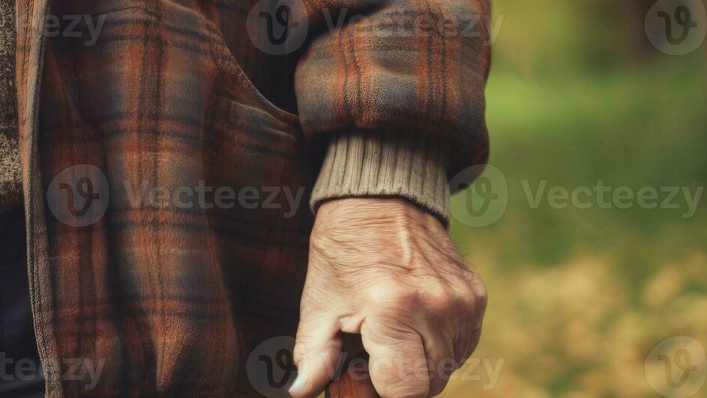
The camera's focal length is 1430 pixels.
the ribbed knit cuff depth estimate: 0.86m
